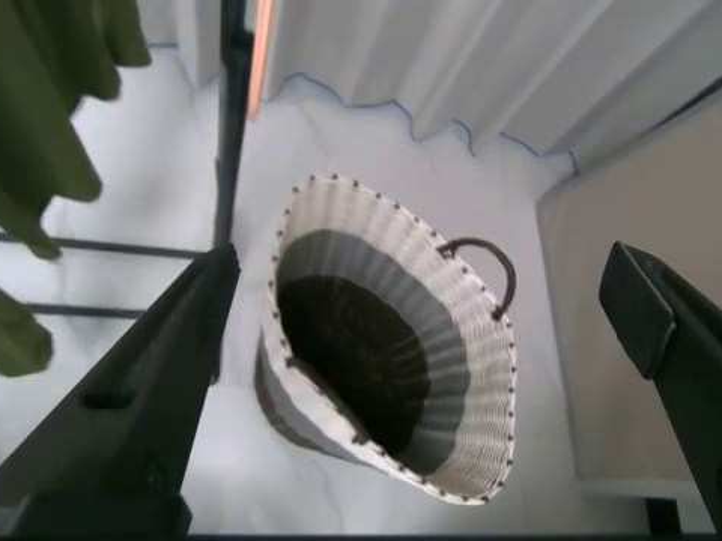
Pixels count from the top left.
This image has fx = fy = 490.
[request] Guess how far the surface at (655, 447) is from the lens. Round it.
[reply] About 1.04 m
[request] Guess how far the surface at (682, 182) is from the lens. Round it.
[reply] About 1.05 m
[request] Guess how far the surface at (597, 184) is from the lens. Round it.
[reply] About 1.26 m
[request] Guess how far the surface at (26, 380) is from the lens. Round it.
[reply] About 0.94 m
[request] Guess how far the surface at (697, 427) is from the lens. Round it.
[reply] About 0.14 m
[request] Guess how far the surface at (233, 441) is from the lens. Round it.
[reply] About 1.01 m
